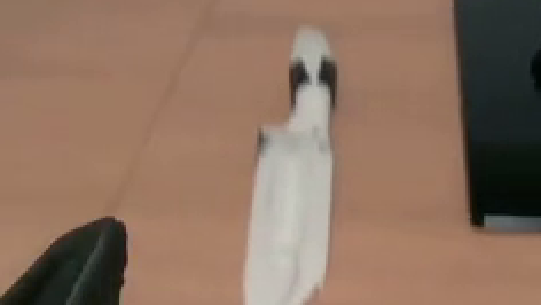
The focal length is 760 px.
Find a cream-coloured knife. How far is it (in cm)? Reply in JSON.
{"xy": [287, 244], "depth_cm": 35.4}
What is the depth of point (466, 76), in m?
0.47
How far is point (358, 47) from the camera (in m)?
0.50
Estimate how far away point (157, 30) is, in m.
0.51
